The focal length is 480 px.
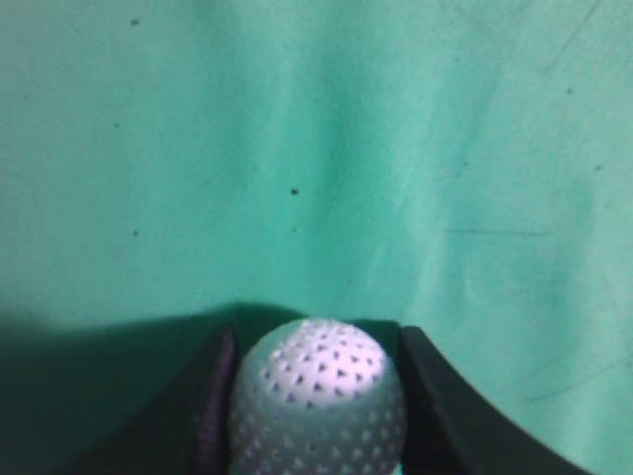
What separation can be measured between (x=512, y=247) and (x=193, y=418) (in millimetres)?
93

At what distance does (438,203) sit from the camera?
0.128 metres

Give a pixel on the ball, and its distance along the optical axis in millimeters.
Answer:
[318, 396], 95 millimeters

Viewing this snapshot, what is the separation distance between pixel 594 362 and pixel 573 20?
9.2 centimetres

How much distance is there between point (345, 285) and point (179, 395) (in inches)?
2.32

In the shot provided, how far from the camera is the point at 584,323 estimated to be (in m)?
0.135

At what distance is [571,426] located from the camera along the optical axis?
0.140 meters

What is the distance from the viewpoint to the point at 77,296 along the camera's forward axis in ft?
0.439

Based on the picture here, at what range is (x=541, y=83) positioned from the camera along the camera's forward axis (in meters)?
0.123

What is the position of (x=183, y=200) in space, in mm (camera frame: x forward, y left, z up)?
(128, 36, 5)

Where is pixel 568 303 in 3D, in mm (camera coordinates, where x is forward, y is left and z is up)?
(133, -68, -23)

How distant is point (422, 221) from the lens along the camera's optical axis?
5.09 inches

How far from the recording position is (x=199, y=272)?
0.430 feet

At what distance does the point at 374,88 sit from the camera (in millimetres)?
123

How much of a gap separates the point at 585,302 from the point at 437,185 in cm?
5.2
